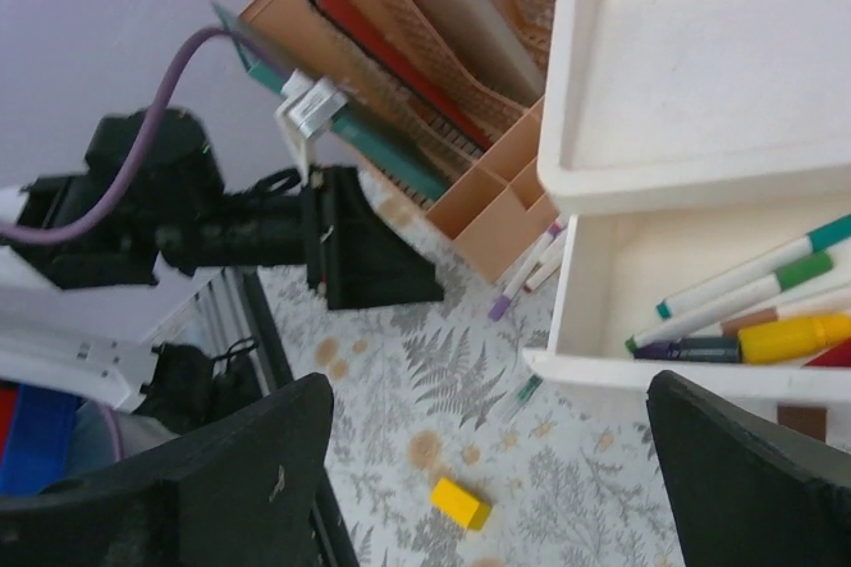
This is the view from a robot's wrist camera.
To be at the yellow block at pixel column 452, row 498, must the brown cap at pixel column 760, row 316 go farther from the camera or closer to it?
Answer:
Farther
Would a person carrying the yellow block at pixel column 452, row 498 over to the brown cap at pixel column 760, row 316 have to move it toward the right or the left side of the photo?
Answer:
Right
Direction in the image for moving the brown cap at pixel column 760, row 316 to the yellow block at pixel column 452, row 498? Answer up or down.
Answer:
Down
